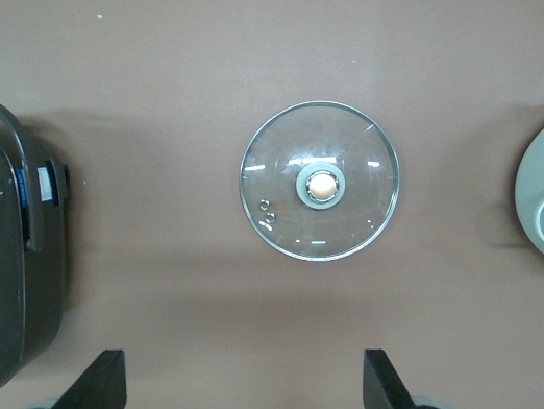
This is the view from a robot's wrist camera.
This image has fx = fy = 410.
- Find the depth of the surface at (219, 382). [millimeters]
- 644 millimetres.
- Give the 3D distance separating the surface at (219, 382) and the surface at (89, 339). [millimeters]
- 218 millimetres.
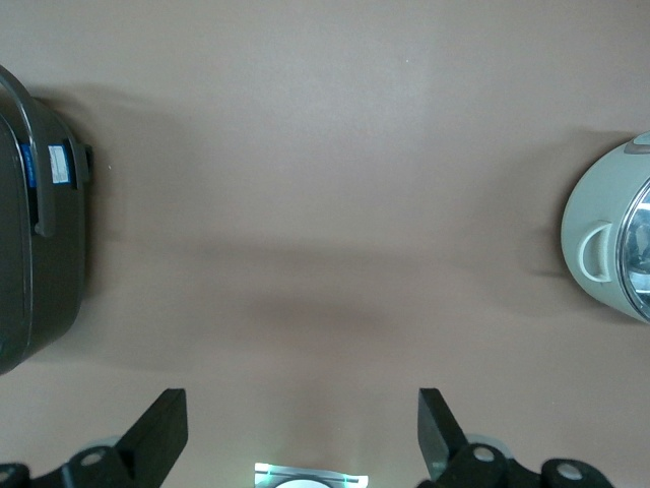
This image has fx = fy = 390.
- Find the depth of the surface at (404, 121). [millimeters]
- 537 millimetres.
- Give the 3D distance separating the surface at (109, 210) and the surface at (70, 117). [millimeters]
- 135 millimetres.
